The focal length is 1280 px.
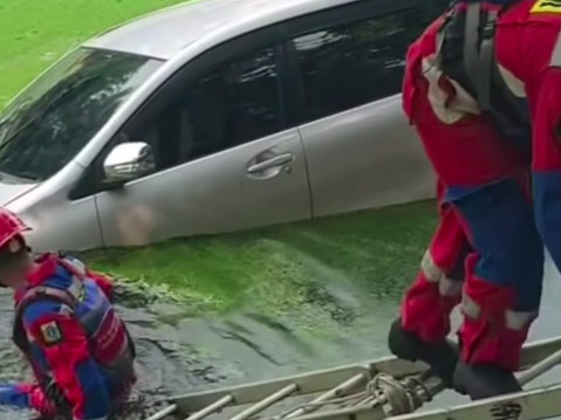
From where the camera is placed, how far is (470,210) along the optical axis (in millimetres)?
3773

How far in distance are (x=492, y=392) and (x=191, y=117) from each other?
305 cm

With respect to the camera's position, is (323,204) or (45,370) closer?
(45,370)

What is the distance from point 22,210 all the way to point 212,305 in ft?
3.38

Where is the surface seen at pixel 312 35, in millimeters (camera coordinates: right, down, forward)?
(171, -942, 6893)

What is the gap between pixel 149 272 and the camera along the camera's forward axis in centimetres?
638

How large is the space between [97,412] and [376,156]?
286 cm

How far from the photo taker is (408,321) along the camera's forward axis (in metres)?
4.19

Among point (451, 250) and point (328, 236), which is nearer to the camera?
point (451, 250)

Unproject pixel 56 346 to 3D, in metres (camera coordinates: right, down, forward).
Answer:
(-0.77, 0.47, 4.37)

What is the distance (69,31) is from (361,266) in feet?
15.8

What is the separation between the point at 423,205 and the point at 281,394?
295 cm

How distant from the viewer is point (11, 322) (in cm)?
592

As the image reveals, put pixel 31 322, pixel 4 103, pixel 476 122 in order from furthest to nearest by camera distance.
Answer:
1. pixel 4 103
2. pixel 31 322
3. pixel 476 122

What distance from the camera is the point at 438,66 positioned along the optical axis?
3.68m

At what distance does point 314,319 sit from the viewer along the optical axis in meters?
6.13

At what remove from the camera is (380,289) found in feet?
21.1

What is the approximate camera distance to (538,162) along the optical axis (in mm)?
3310

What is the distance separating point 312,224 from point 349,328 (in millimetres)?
969

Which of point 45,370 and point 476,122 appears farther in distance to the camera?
point 45,370

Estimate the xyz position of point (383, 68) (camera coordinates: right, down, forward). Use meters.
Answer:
(0.57, -0.78, 7.06)

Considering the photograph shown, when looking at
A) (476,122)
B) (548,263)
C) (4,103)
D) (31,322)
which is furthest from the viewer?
(4,103)

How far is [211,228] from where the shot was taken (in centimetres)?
658
